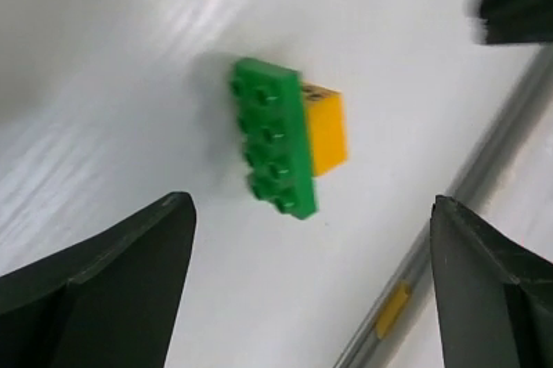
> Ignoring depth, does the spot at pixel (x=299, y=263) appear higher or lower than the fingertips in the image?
Lower.
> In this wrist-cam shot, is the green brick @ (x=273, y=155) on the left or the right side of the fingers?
Left.
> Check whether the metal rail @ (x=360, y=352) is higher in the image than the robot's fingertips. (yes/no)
No.
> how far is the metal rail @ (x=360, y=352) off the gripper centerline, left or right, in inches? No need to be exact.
Right: 1 in.
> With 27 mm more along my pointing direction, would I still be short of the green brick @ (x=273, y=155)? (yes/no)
Yes.
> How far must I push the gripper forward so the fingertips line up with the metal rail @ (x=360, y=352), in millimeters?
38 mm.
